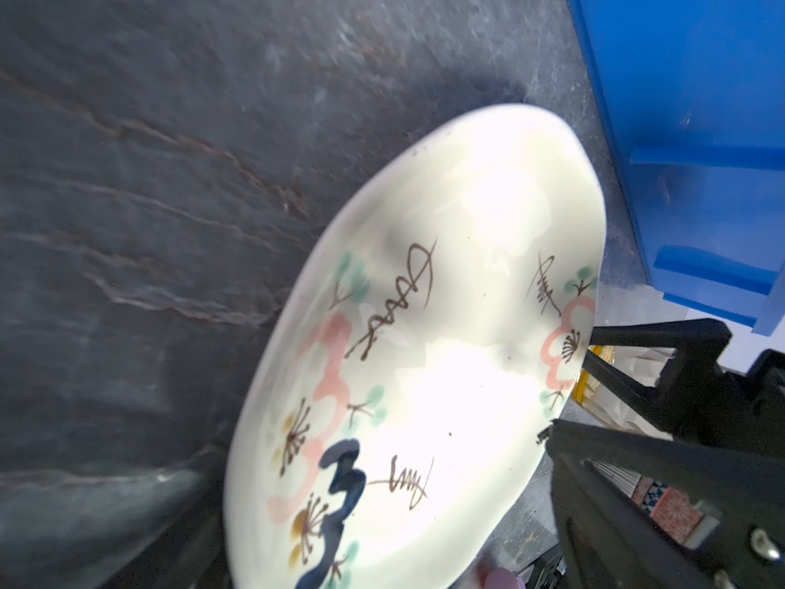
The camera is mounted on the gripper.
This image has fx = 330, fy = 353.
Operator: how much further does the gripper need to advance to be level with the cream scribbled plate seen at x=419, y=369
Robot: 1.5 inches.
